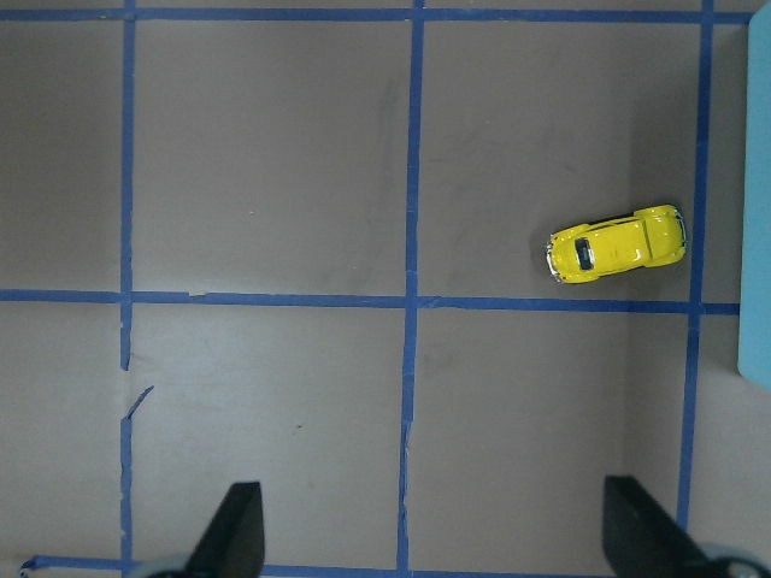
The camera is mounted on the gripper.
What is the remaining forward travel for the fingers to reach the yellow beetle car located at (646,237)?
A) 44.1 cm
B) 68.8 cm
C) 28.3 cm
C)
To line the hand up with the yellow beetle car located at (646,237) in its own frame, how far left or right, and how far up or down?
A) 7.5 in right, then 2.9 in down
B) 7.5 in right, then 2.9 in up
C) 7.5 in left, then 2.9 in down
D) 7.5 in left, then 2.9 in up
B)
